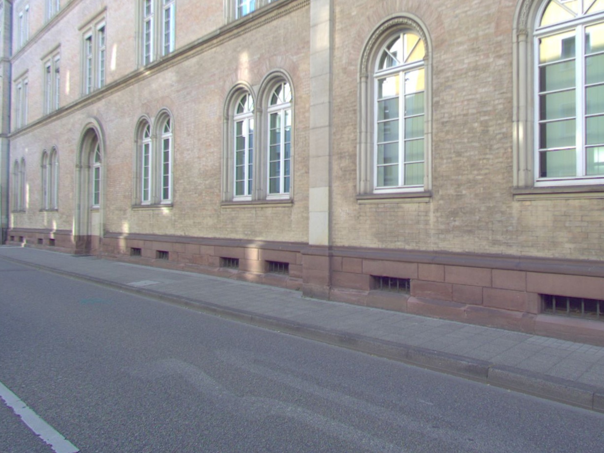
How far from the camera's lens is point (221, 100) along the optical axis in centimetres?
1238

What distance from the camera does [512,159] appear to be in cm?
618

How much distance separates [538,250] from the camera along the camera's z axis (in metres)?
5.97

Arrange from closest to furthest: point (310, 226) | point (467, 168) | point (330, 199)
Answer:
point (467, 168)
point (330, 199)
point (310, 226)

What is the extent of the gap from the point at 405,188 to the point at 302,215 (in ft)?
8.97

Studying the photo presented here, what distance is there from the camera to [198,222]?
13.2m

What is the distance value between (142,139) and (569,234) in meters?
13.9

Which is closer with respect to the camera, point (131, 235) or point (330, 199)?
point (330, 199)

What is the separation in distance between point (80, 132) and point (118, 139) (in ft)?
12.1

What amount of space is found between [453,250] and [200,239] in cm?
775

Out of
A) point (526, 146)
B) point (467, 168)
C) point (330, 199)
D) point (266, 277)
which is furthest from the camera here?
point (266, 277)

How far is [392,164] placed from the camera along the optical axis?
319 inches

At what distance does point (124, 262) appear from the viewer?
1646cm

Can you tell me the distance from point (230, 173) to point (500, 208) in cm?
739

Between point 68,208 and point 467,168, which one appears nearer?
point 467,168

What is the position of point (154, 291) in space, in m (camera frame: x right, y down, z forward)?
(-3.04, 1.31, 10.79)

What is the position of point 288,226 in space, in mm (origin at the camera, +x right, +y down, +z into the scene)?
(-253, 4, 10286)

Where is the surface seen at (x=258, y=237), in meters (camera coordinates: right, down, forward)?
(-0.93, 0.23, 11.10)

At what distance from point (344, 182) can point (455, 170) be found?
90.9 inches

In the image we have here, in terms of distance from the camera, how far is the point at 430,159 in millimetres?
7201

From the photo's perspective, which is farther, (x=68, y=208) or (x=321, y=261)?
(x=68, y=208)

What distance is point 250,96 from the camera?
12.1 m

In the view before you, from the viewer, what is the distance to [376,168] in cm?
833
